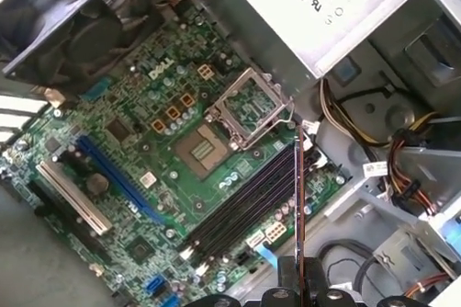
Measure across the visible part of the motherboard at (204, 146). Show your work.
Actual span ≈ 24.8 cm
Edges: (79, 254), (275, 86)
Span in pixels = √((275 - 79)² + (254 - 86)²) = 258 px
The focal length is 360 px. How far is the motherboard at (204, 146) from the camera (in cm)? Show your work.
Distance = focal length · actual span / span in pixels = 360 · 24.8 / 258 = 34.6 cm
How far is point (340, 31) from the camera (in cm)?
20.8
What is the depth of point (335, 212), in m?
0.363
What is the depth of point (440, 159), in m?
0.253
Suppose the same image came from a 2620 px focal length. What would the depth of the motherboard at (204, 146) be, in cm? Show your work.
Distance = focal length · actual span / span in pixels = 2620 · 24.8 / 258 = 251.8 cm
